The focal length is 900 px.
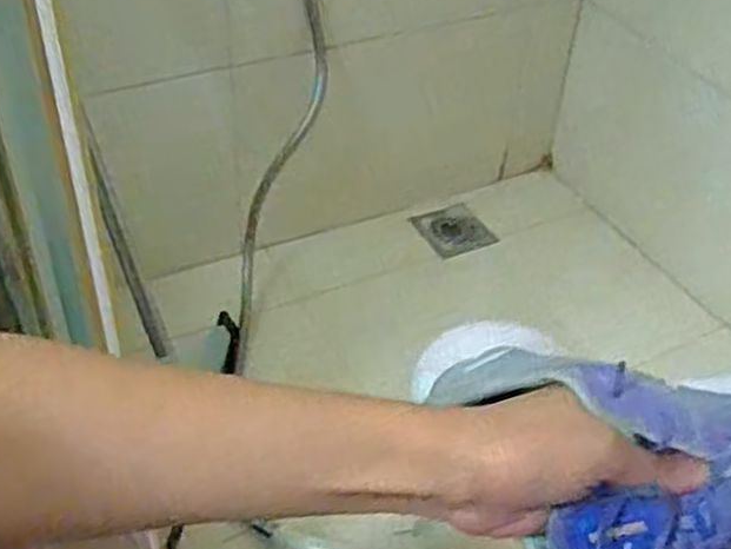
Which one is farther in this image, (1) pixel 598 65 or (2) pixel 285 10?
(1) pixel 598 65

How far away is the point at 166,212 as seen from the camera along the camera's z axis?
1230 mm

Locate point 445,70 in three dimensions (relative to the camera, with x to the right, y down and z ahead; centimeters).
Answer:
(11.0, -27.6, 121.1)

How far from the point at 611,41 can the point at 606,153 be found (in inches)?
7.03

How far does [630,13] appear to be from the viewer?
4.192ft

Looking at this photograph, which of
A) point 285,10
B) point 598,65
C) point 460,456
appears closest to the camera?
point 460,456

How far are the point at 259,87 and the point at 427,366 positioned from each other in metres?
0.77

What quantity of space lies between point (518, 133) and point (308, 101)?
1.105 feet

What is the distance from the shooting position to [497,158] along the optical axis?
138.7 cm

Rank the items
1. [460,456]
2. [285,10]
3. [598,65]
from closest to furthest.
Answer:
[460,456]
[285,10]
[598,65]

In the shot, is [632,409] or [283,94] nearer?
[632,409]

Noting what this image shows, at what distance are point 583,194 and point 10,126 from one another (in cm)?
87.9

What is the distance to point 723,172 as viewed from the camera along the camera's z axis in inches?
50.16

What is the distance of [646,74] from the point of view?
50.79 inches

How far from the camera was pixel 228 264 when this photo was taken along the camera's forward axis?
4.237 feet

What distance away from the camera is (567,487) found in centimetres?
35.5

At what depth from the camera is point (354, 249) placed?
1.36 meters

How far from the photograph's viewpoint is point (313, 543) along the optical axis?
927 millimetres

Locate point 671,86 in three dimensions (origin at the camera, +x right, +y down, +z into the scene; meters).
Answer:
(0.441, -0.270, 1.269)

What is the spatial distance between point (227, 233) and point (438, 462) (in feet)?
3.14

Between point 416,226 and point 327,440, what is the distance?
1055 millimetres

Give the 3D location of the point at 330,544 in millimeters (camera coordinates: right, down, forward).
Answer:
(-35, 278, 924)

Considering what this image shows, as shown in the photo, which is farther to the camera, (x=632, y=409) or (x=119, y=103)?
(x=119, y=103)
